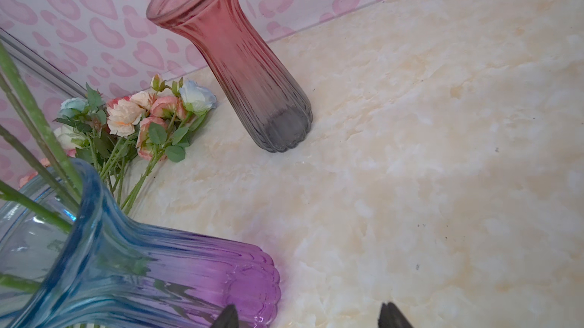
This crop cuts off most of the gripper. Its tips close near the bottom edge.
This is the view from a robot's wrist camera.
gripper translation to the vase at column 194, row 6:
left 0.094 m, up 0.109 m, forward 0.197 m
